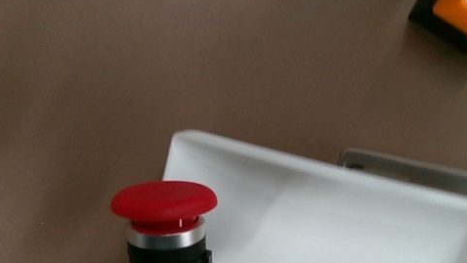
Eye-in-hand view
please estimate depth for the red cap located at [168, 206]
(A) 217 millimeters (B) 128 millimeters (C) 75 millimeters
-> (B)
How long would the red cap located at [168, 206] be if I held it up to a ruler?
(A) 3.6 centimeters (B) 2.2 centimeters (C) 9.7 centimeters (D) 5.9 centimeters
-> (A)
